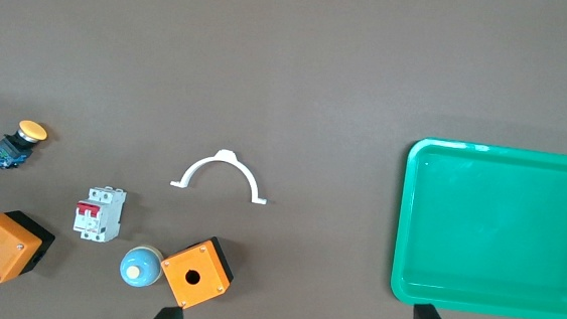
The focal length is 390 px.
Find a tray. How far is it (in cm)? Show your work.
Position in the image: (505, 226)
Opposite edges: (493, 313), (514, 149)
Apparent size = sqrt((514 - 493)^2 + (313 - 149)^2) = 165 px
Real size ≈ 25.9 cm
Distance from the camera = focal length * real size / apparent size = 390 * 25.9 / 165 = 61.2 cm
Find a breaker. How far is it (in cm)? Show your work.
Position in the image: (97, 221)
Opposite edges: (93, 241), (104, 187)
Apparent size = sqrt((104 - 93)^2 + (241 - 187)^2) = 55 px
Real size ≈ 8.0 cm
Distance from the camera = focal length * real size / apparent size = 390 * 8.0 / 55 = 56.7 cm
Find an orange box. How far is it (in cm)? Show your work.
Position in the image: (197, 272)
Opposite edges: (187, 249), (209, 298)
Apparent size = sqrt((209 - 187)^2 + (298 - 249)^2) = 54 px
Real size ≈ 7.8 cm
Distance from the camera = focal length * real size / apparent size = 390 * 7.8 / 54 = 56.3 cm
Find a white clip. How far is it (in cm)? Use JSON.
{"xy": [225, 156], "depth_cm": 61.3}
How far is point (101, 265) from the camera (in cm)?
63.2
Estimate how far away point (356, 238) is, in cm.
63.2
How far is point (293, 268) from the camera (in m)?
0.633
